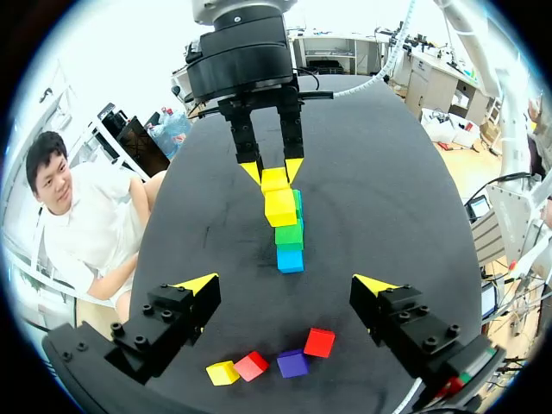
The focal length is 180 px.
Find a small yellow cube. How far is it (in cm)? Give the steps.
Location: (274, 177)
Edges: (262, 182), (286, 176)
Size in the image = √((286 − 262)² + (182 − 176)²) = 25 px
Real size ≈ 2.9 cm
Distance = focal length × real size / size in the image = 180 × 2.9 / 25 = 20.9 cm
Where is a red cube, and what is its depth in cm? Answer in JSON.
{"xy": [321, 340], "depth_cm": 16.4}
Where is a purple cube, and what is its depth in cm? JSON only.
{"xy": [291, 361], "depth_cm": 15.6}
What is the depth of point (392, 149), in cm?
31.7
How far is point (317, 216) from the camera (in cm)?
27.4
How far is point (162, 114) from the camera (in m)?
1.581
